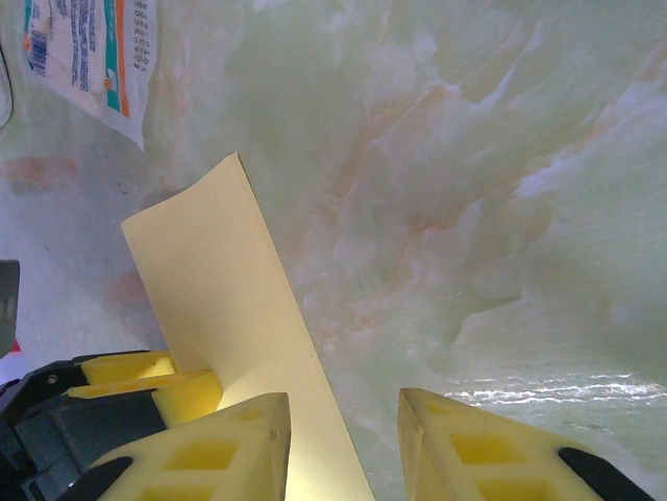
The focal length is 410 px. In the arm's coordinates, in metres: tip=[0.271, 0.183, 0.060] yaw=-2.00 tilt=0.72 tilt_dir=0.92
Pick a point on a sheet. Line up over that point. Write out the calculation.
Sheet: at (240, 313)
Spot straight below the gripper: (441, 331)
Error right in the picture ≈ -0.099 m
Error up in the picture ≈ -0.020 m, after correcting for the viewing angle (in raw pixels, the point is above the landing spot)
Picture right, in the arm's axes = (cos(yaw), sin(yaw)) = (cos(-2.00), sin(-2.00)) = (-0.416, -0.909)
Picture up, in the arm's axes = (-sin(yaw), cos(yaw)) = (0.909, -0.416)
Move = error right × picture right + error up × picture up = -0.099 × (-0.416, -0.909) + (-0.020) × (0.909, -0.416) = (0.023, 0.098) m
New position = tip + move = (0.271, 0.183) + (0.023, 0.098) = (0.294, 0.281) m
Length of the move = √(0.023² + 0.098²) = 0.101 m
Lined up to begin with (within 0.02 m)? 0.101 ≥ 0.02, so no
